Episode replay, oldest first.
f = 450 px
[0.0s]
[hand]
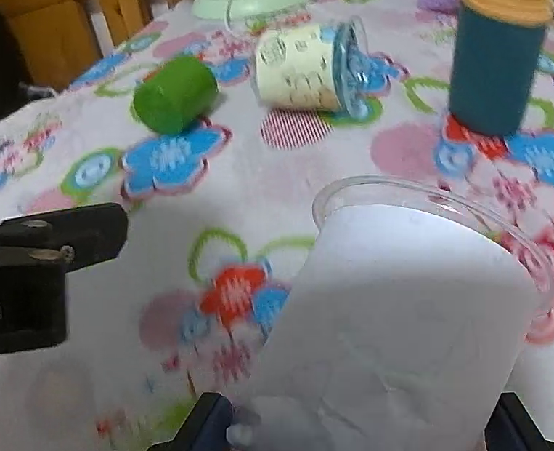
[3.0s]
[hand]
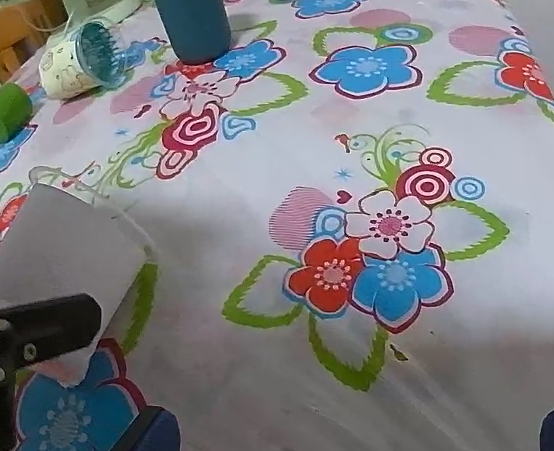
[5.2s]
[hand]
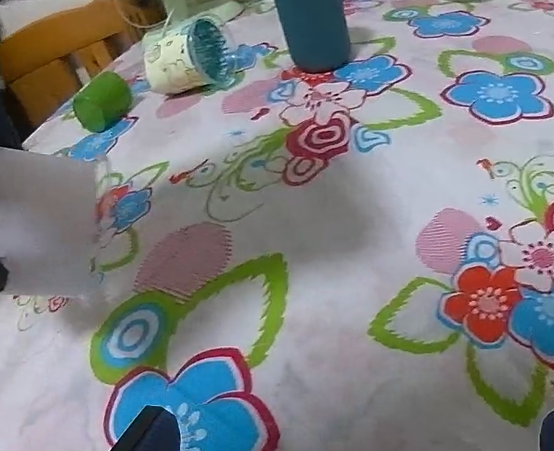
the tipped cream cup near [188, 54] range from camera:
15.3 inches.
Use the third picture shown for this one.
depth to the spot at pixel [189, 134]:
14.3 inches.
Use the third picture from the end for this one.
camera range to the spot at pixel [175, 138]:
13.4 inches.
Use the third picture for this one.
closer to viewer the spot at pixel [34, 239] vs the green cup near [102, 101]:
The spot at pixel [34, 239].
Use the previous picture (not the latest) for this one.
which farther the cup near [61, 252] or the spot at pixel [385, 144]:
The spot at pixel [385, 144].
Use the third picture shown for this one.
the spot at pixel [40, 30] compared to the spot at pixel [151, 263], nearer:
The spot at pixel [151, 263].
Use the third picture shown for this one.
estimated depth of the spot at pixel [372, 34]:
16.9 inches.
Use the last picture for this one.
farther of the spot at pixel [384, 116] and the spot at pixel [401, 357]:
The spot at pixel [384, 116].
